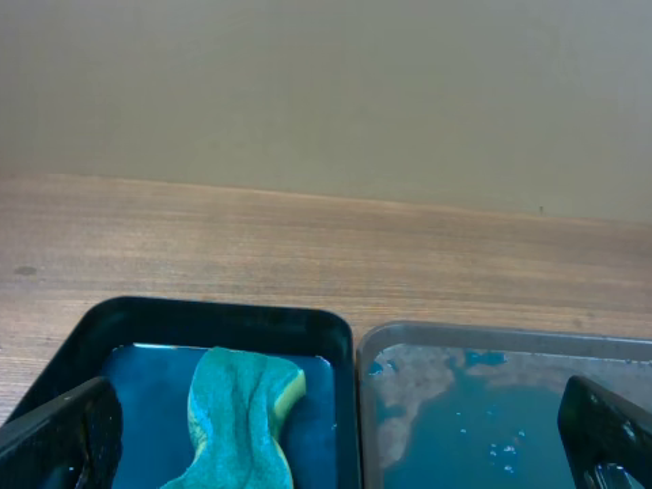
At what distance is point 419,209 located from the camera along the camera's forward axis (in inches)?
24.01

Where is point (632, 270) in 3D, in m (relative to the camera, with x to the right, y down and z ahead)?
(0.372, 0.032, 0.518)

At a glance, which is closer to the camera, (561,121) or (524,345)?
(524,345)

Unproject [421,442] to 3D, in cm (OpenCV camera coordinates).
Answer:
(6.3, 12.9, 28.5)

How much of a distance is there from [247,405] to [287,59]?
0.417 m

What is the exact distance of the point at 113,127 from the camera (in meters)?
0.577

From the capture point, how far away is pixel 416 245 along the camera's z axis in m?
0.523

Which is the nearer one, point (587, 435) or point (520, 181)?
point (587, 435)

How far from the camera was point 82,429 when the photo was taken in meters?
0.083

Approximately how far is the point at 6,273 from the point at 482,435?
0.425 meters

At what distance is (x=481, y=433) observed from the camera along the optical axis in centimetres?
29.3

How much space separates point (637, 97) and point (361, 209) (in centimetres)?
38.8

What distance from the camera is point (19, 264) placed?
1.382 ft

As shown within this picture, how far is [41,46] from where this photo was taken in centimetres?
52.8

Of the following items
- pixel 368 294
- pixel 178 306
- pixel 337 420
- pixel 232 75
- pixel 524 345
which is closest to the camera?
pixel 337 420

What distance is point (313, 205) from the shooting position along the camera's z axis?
23.31 inches

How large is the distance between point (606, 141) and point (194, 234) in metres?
0.552
